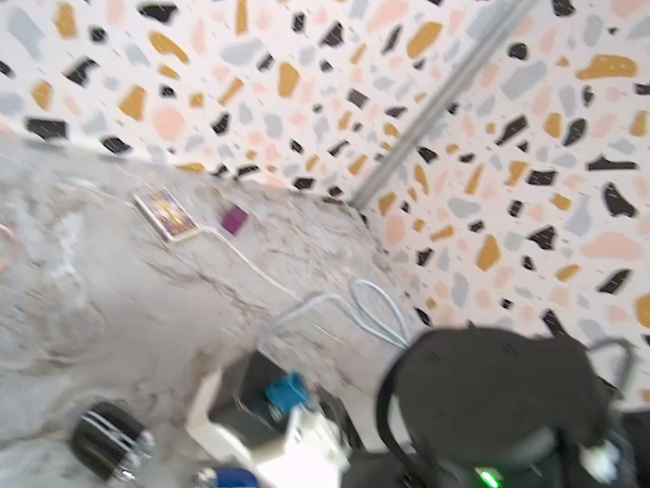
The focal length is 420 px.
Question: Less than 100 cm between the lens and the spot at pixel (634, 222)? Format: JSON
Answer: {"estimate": true}

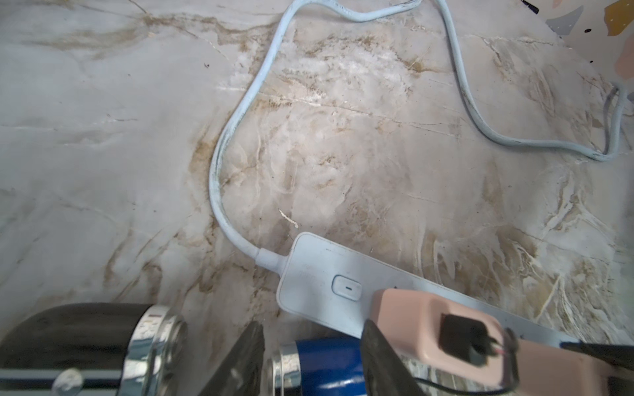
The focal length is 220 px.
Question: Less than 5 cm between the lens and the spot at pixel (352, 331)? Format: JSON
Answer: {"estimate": false}

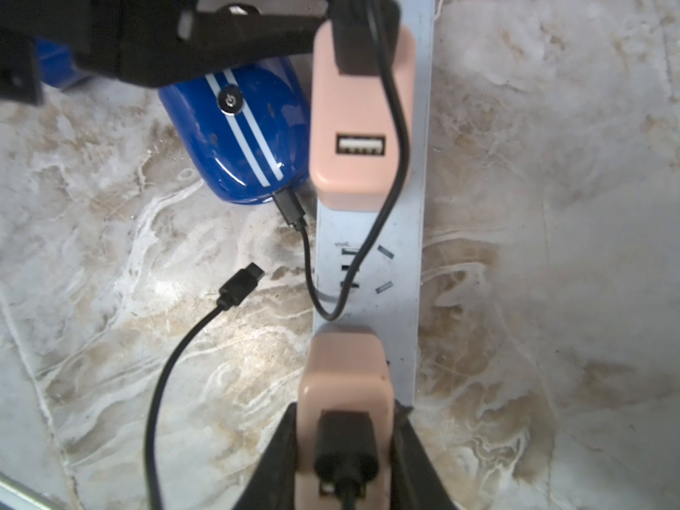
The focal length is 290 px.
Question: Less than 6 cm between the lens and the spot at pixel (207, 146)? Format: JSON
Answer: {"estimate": false}

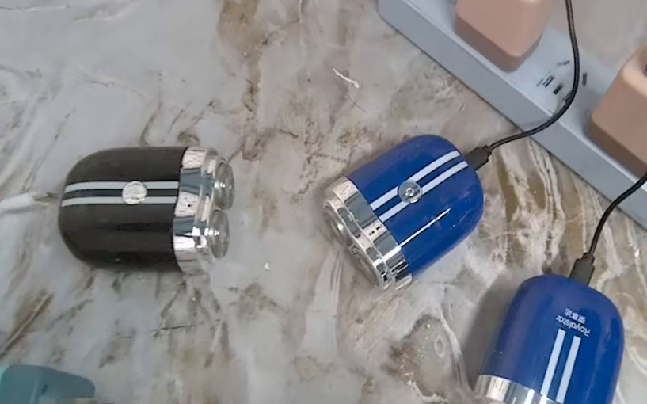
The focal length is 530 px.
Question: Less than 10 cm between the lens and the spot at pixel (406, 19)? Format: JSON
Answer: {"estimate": false}

